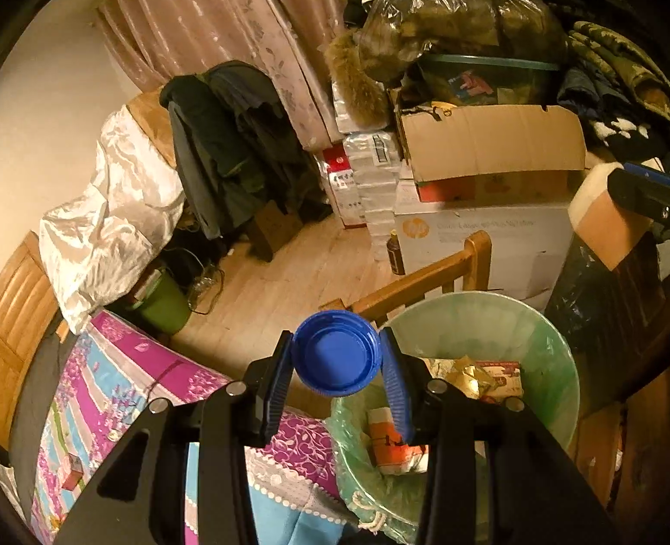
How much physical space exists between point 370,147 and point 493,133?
1.549 ft

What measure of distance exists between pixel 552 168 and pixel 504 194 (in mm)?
170

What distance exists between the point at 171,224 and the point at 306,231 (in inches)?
29.84

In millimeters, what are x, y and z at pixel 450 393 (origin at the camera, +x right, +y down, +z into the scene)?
(36, 38, 72)

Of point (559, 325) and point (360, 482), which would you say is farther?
point (559, 325)

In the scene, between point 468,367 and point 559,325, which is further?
point 559,325

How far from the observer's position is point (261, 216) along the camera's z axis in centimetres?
133.5

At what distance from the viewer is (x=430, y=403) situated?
0.071 m

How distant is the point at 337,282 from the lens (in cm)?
116.1

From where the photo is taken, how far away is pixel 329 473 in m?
0.227

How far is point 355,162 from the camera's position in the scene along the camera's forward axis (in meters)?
0.843

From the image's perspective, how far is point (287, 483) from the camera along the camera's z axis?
8.28 inches

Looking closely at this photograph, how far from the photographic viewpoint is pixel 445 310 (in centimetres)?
29.5

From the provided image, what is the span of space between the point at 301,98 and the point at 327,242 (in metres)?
0.732

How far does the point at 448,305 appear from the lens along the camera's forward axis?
11.45 inches

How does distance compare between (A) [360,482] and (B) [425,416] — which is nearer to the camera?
(B) [425,416]

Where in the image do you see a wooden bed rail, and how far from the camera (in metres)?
(421, 282), 0.338 metres

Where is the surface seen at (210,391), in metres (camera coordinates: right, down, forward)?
(-0.181, 0.172, 0.329)

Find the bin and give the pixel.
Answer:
(564, 377)
